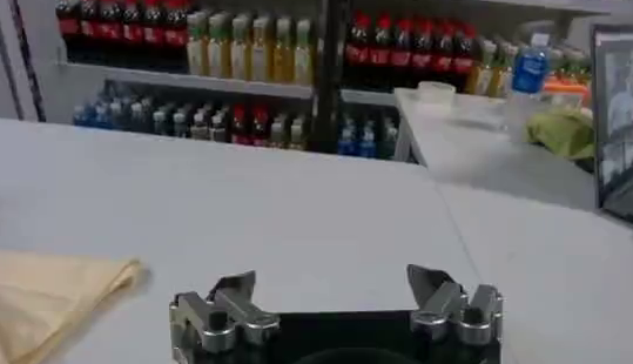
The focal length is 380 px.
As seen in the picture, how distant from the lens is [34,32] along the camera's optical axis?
73.62 inches

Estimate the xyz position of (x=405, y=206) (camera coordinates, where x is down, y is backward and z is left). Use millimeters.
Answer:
(31, -493, -115)

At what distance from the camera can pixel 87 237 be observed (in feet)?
1.261

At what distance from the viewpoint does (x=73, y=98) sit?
63.04 inches

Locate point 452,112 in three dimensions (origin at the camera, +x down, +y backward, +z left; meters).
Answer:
(-0.175, -0.960, -0.342)

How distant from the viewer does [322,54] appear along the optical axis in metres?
1.184

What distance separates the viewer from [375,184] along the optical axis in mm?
541

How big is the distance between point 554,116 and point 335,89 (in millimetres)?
645

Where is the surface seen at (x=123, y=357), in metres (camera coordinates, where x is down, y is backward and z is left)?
(0.125, -0.269, 0.137)

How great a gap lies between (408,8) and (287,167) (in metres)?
1.172

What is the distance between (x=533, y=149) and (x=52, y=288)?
2.646 feet

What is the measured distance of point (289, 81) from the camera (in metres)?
1.325

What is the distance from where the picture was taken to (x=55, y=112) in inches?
64.53

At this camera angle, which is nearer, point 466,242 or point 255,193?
point 466,242

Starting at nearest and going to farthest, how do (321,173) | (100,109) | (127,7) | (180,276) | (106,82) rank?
(180,276)
(321,173)
(127,7)
(100,109)
(106,82)

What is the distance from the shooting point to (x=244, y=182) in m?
0.510

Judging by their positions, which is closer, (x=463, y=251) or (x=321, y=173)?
(x=463, y=251)

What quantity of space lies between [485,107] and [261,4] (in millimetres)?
963

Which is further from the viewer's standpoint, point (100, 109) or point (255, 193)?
point (100, 109)

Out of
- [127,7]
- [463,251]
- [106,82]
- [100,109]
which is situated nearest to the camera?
[463,251]

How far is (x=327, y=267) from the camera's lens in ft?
1.226

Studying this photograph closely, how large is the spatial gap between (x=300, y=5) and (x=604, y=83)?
121.8 centimetres

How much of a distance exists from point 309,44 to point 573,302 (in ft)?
3.668
